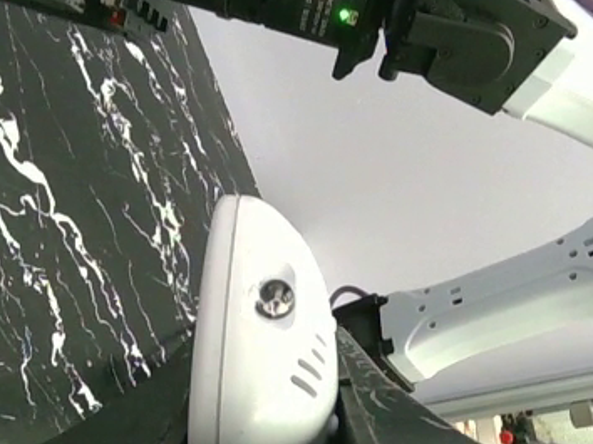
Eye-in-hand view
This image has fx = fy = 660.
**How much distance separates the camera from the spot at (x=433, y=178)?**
818 mm

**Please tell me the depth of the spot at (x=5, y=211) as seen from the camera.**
367 mm

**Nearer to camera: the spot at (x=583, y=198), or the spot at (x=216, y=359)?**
the spot at (x=216, y=359)

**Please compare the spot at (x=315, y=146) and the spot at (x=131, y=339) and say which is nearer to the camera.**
the spot at (x=131, y=339)

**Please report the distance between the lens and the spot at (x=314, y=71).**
801 mm

